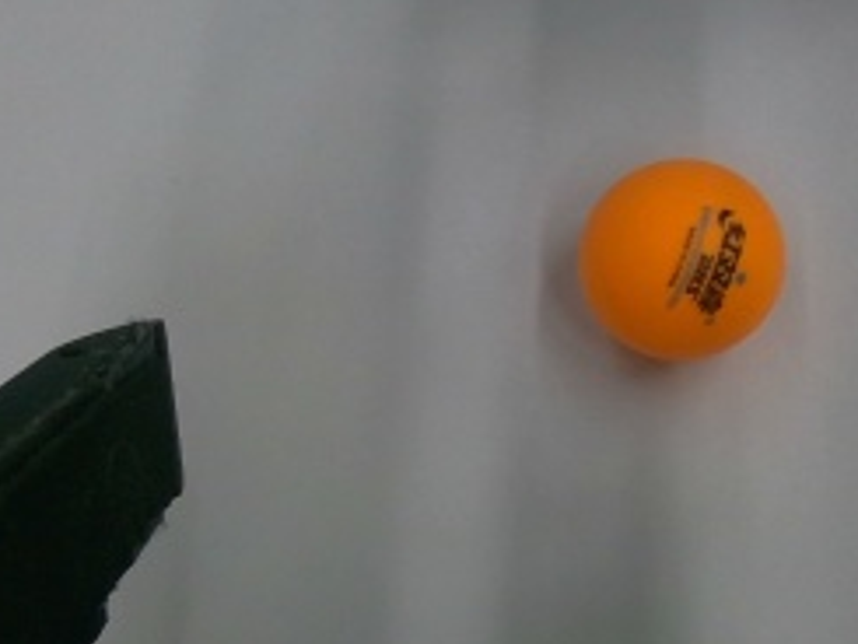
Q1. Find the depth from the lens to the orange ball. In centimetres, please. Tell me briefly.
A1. Looks like 13.6 cm.

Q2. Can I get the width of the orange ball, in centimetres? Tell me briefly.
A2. roughly 3.8 cm

